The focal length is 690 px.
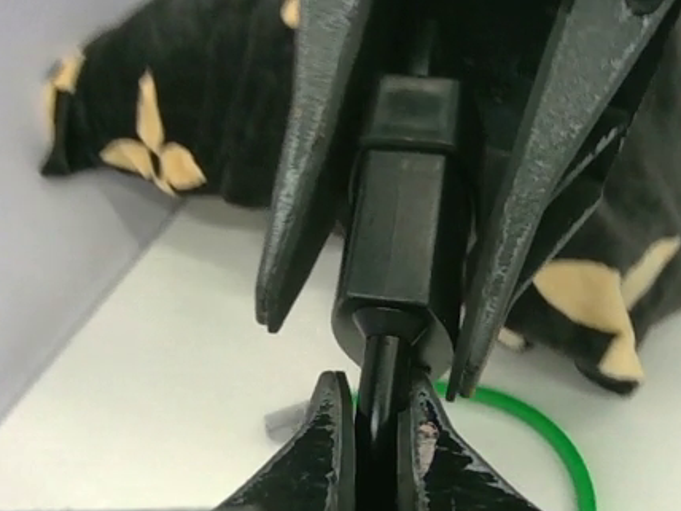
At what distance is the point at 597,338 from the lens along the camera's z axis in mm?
421

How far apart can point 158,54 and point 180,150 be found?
0.305ft

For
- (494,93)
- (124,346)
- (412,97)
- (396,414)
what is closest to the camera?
(396,414)

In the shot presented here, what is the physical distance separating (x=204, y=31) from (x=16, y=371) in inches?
15.57

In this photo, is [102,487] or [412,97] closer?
[412,97]

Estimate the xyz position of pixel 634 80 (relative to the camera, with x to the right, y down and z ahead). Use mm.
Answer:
(65, -39, 149)

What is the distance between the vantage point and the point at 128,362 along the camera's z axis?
0.68 meters

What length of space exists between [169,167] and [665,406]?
492mm

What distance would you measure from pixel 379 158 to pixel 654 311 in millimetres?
401

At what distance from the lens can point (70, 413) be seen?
65.7cm

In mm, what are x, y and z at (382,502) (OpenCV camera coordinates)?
(6, 36, 98)

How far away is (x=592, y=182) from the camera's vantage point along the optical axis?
6.72 inches

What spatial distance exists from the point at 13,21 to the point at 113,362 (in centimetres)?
33.9

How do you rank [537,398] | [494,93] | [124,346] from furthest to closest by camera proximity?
1. [124,346]
2. [537,398]
3. [494,93]

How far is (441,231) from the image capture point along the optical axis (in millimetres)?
127

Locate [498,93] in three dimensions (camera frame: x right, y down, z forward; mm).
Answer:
(38, -39, 165)

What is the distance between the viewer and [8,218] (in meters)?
0.71

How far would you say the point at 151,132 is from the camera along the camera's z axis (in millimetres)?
689

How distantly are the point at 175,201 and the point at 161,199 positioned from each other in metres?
0.02

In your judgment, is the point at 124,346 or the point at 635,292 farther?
the point at 124,346

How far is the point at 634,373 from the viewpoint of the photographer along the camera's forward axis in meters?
0.42

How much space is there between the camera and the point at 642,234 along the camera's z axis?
1.421 ft
